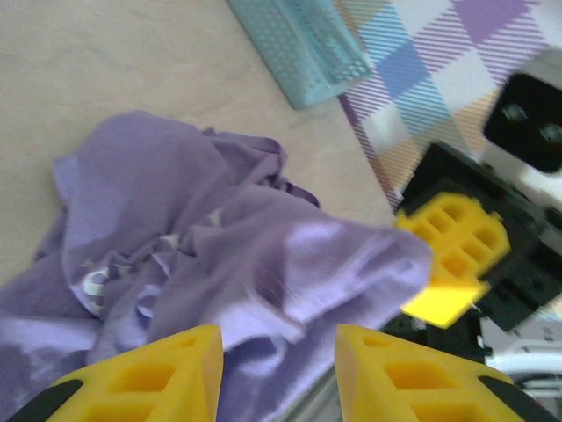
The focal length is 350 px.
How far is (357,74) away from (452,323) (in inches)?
20.10

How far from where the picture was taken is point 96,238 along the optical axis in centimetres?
28.0

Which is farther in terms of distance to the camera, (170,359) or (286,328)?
(286,328)

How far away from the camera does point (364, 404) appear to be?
0.069m

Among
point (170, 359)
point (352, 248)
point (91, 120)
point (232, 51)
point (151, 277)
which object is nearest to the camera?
point (170, 359)

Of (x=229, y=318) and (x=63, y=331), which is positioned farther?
(x=63, y=331)

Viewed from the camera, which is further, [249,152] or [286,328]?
[249,152]

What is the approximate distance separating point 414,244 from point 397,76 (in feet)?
2.257

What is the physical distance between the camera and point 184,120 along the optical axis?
43.9cm

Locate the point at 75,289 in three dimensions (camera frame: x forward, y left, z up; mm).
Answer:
(264, 155, -60)

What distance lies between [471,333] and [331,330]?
13.99 inches

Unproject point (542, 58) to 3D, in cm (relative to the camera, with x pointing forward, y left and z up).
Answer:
(14.4, -11.3, 6.5)

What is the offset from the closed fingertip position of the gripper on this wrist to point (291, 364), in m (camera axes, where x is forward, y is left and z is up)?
(0.079, -0.007, -0.041)

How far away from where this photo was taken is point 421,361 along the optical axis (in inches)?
2.80

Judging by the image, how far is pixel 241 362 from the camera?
173 mm

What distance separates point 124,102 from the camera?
0.390m

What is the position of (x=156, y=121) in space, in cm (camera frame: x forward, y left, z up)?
(34.9, 12.1, 9.2)

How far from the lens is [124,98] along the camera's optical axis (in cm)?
39.2

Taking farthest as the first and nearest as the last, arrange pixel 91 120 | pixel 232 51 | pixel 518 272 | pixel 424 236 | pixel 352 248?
pixel 232 51
pixel 91 120
pixel 518 272
pixel 424 236
pixel 352 248

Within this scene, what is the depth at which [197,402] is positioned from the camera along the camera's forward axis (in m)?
0.069

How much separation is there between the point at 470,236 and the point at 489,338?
338 mm

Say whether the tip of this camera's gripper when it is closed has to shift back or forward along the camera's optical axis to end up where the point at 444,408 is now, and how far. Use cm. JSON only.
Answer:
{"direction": "back", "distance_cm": 3.4}

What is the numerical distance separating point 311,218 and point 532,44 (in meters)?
0.666

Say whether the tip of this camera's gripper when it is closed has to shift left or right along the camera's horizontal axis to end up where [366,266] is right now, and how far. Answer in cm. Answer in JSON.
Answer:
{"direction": "right", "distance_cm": 3.7}

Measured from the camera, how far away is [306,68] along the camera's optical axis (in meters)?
0.557

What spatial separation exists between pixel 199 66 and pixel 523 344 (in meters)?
0.546

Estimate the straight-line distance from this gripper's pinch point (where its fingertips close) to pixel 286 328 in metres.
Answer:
0.057
